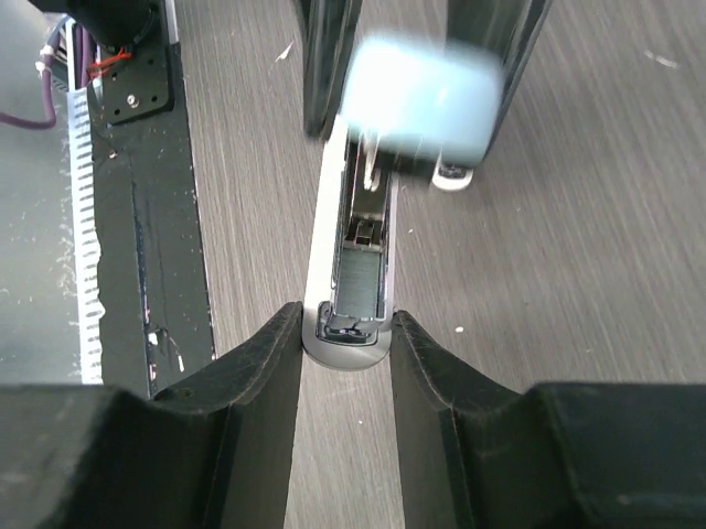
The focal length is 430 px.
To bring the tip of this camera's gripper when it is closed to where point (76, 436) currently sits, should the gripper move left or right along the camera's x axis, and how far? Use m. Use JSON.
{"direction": "left", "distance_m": 0.019}

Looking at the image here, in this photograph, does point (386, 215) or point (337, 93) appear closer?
point (337, 93)

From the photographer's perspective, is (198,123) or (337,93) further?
(198,123)

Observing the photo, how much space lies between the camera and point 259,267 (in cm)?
34.8

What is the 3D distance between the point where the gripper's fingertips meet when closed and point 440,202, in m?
0.196

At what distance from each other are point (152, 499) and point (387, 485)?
284 millimetres

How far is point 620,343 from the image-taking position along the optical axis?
0.279m

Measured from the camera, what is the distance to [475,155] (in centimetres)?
8.0

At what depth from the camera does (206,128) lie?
383 mm

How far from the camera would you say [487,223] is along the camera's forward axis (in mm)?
312

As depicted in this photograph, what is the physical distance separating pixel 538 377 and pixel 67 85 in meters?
0.505

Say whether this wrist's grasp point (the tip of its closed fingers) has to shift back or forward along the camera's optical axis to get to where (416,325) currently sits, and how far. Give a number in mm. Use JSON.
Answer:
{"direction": "back", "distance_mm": 29}

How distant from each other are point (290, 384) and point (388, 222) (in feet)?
0.199

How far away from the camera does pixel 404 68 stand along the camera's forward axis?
0.072m

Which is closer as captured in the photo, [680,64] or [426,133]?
[426,133]

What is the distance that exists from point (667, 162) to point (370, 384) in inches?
10.08

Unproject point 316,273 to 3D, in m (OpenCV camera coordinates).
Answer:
(-0.012, 0.003, 0.140)

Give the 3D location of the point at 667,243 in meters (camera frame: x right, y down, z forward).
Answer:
(0.207, -0.014, 0.282)

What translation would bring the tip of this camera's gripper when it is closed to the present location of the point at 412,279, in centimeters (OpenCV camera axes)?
(4.5, -0.7, 16.8)

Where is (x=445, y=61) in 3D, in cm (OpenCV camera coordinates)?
(1.5, -3.5, 7.3)

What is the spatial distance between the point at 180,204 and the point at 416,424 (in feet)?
1.122

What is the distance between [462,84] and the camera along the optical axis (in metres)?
0.073

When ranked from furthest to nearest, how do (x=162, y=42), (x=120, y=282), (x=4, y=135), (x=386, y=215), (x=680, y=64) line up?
(x=4, y=135) → (x=162, y=42) → (x=120, y=282) → (x=680, y=64) → (x=386, y=215)

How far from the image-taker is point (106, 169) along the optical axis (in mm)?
398

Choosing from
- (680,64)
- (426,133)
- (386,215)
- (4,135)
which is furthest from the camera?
(4,135)

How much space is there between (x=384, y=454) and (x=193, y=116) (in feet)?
1.073

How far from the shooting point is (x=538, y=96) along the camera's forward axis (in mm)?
319
